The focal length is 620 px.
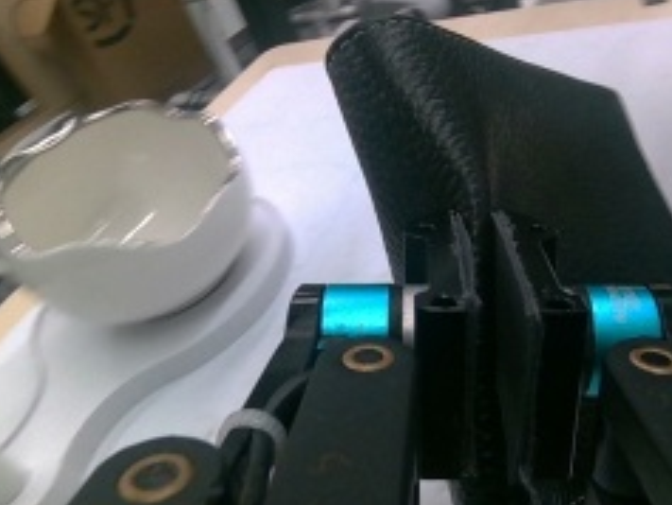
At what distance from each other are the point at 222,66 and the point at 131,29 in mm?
452

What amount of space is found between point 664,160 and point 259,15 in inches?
48.63

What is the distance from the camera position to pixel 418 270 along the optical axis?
110 mm

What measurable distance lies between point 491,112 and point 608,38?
41.5cm

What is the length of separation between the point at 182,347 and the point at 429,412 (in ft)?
0.90

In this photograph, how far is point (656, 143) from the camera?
35.4 cm

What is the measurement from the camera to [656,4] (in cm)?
50.9

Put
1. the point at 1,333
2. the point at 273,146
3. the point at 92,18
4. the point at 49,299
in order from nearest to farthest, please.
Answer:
the point at 49,299 < the point at 1,333 < the point at 273,146 < the point at 92,18

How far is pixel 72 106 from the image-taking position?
2.76 meters

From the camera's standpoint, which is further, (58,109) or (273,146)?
(58,109)

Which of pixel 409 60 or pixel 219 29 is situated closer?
pixel 409 60

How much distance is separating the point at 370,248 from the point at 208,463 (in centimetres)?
31.4

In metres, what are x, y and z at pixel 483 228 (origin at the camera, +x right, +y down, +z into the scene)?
(0.028, -0.005, 0.113)

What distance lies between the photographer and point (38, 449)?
32.5cm

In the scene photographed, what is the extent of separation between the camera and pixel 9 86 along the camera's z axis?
2589 mm

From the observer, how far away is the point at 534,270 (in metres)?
0.09

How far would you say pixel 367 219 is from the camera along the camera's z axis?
39.7 cm

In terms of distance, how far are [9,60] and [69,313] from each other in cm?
259.3

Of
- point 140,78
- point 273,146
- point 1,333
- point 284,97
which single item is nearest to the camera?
point 1,333

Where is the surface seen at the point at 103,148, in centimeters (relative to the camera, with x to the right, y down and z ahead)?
(-13.7, -6.2, 39.0)

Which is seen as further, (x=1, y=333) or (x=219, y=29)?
(x=219, y=29)

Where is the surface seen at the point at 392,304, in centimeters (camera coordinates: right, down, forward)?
(0.9, 0.8, 9.1)

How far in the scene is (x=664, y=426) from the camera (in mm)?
58
